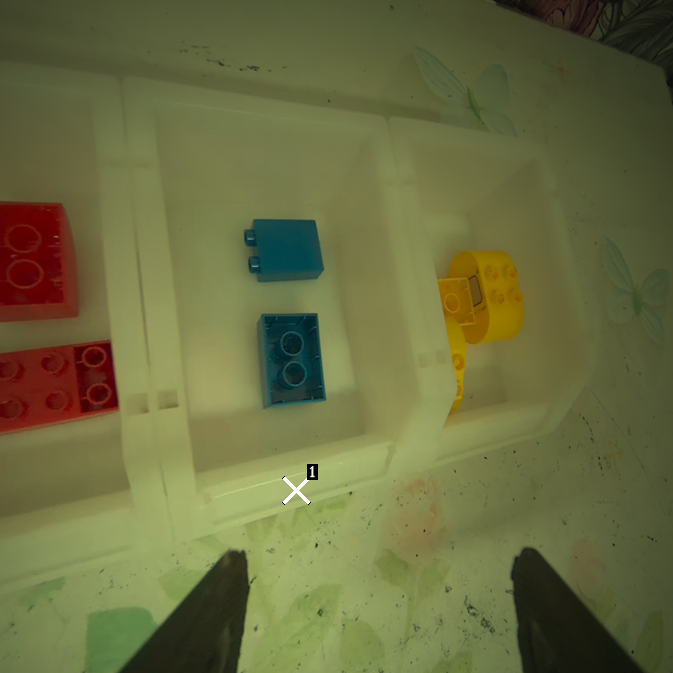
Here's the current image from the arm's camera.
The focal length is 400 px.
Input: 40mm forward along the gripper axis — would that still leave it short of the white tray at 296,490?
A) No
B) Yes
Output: B)
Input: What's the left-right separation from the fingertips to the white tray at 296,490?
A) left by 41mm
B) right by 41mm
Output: A)
